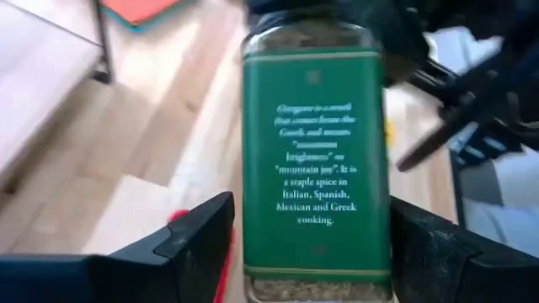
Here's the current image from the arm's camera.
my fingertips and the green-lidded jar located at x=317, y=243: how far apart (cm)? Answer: Something like 3.4 cm.
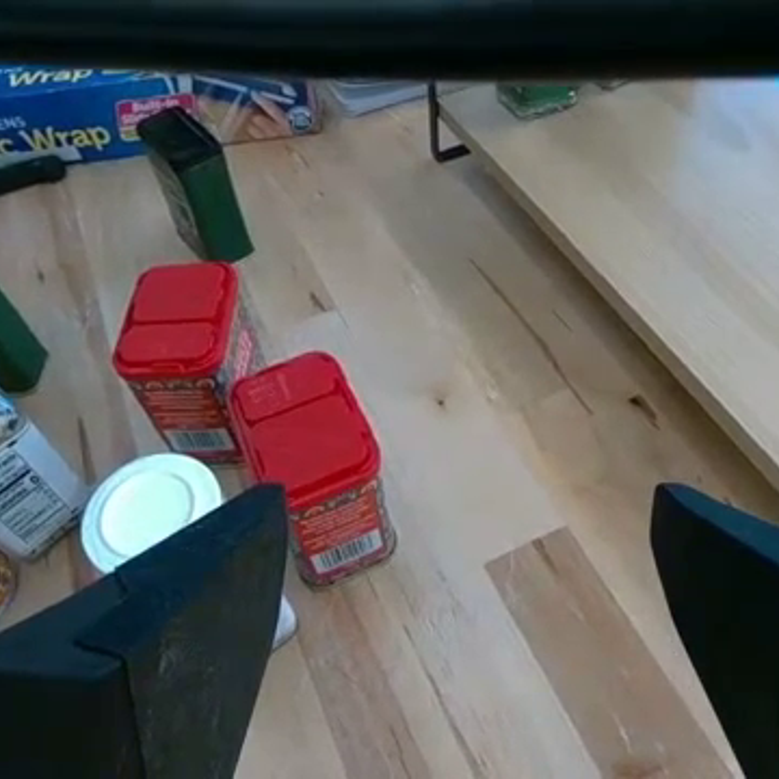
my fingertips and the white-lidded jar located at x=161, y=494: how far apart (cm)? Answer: Something like 14.4 cm.
